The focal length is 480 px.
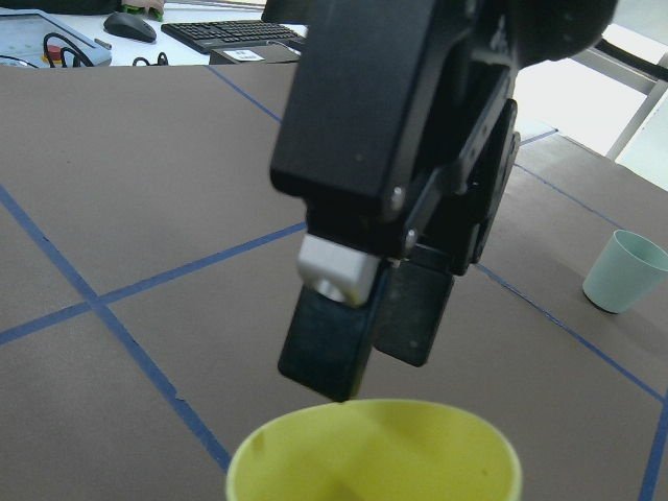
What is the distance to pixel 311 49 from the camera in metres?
0.100

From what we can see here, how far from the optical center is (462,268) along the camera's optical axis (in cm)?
19.6

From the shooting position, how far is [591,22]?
0.140 metres

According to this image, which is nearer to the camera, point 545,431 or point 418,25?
point 418,25

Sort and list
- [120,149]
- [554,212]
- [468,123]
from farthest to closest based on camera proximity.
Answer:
[554,212]
[120,149]
[468,123]

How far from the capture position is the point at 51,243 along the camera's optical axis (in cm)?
40.4

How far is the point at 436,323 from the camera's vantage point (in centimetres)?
19.6

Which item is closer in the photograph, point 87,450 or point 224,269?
point 87,450

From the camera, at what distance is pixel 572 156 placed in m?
1.076

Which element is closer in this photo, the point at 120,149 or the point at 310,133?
the point at 310,133

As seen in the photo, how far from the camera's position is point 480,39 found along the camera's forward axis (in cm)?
13.0

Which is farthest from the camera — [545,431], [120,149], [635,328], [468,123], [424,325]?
[635,328]

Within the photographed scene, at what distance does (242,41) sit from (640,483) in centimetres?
110.4

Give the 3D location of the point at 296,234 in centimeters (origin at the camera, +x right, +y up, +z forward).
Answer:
(-4.0, 2.0, 52.5)

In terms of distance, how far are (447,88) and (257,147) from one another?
54.5cm

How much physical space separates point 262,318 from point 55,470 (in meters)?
0.183

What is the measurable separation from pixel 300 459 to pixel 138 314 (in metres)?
0.267

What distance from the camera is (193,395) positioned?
338mm

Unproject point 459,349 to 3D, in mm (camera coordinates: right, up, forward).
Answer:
(121, -93, 466)

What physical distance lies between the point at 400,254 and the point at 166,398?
271 mm

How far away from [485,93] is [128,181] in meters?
0.449

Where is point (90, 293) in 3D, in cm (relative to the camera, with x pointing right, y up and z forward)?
(-19.0, -3.2, 37.8)

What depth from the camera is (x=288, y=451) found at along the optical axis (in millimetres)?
150
